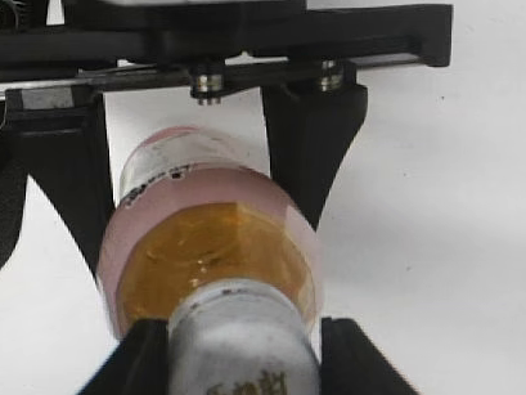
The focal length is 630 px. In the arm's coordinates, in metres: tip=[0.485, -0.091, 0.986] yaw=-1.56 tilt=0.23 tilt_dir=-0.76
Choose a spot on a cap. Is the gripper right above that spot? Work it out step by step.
Cap: pixel (243, 389)
Spot straight below the gripper: (246, 369)
Gap right in the picture ≈ -0.002 m
Gap up in the picture ≈ 0.000 m
Picture right, in the arm's axes = (cos(yaw), sin(yaw)) = (cos(-1.56), sin(-1.56)) = (0.011, -1.000)
Picture up, in the arm's axes = (-sin(yaw), cos(yaw)) = (1.000, 0.011)
Move = gap right × picture right + gap up × picture up = -0.002 × (0.011, -1.000) + 0.000 × (1.000, 0.011) = (0.000, 0.002) m
Goal = tip + move = (0.485, -0.091) + (0.000, 0.002) = (0.485, -0.089) m
Distance to move = √(0.000² + 0.002²) = 0.002 m
Lined up (within 0.02 m)? 0.002 < 0.02, so yes
